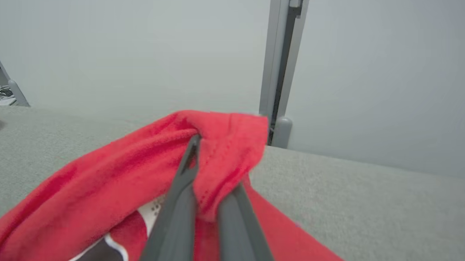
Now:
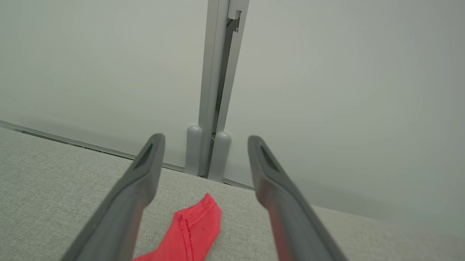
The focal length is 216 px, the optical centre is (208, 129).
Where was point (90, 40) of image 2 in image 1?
[161, 43]
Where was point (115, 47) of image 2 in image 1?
[183, 47]
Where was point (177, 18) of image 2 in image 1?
[242, 13]
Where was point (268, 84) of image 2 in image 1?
[331, 65]
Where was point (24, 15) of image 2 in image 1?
[104, 28]
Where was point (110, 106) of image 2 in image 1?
[176, 102]
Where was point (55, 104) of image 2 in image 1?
[126, 105]
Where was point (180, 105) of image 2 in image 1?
[241, 95]
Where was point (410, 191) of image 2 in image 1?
out of view
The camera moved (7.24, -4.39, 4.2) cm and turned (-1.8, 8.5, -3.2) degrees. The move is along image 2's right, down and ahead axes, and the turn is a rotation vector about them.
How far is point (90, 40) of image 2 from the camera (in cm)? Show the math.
Same point in image 1: (161, 43)
Lens distortion: small
Corrected for the turn = (161, 43) rotated by (1.8, -8.5, 3.2) degrees = (131, 27)
Parallax in x = 131 - 90 = 41 px
Pixels from centre = 131 - 208 = -77 px
Depth = (focal length * move right - pixels from centre * move ahead) / parallax = (216 * 7.24 - (-77) * 4.2) / 41 = (1563.84 - (-323.4)) / 41 = 1887.24 / 41 = 46.0 cm
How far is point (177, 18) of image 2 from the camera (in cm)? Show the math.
Same point in image 1: (242, 13)
Lens distortion: small
Corrected for the turn = (242, 13) rotated by (1.8, -8.5, 3.2) degrees = (217, 7)
Parallax in x = 217 - 177 = 40 px
Pixels from centre = 217 - 208 = 9 px
Depth = (focal length * move right - pixels from centre * move ahead) / parallax = (216 * 7.24 - 9 * 4.2) / 40 = (1563.84 - 37.8) / 40 = 1526.04 / 40 = 38.2 cm
